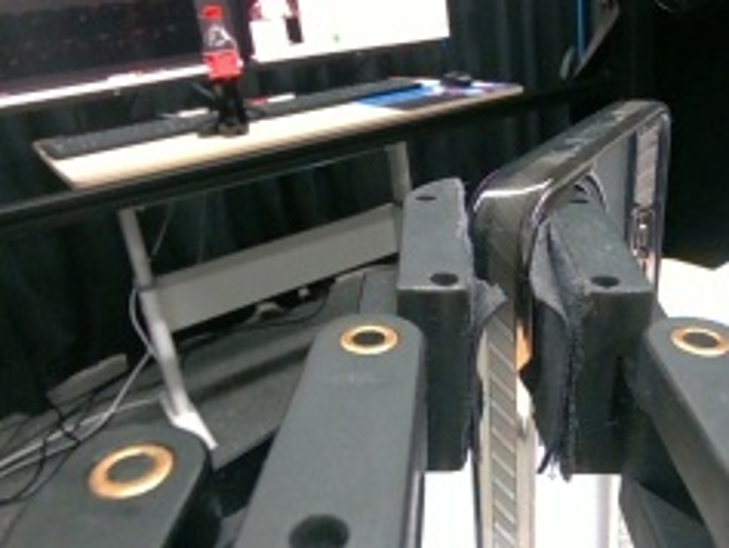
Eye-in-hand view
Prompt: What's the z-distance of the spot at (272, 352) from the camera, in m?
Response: roughly 2.08m

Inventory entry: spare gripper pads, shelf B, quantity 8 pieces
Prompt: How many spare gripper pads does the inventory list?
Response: 8 pieces

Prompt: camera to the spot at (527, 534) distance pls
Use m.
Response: roughly 0.11m

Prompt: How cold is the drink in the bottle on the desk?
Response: Can't tell from the photo

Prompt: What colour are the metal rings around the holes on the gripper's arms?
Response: The rings are a gold or copper colour.

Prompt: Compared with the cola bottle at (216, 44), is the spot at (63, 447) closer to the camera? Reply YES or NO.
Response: NO

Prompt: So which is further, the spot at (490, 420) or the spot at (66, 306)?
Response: the spot at (66, 306)

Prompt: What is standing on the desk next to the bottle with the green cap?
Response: The bottle's cap is red, not green

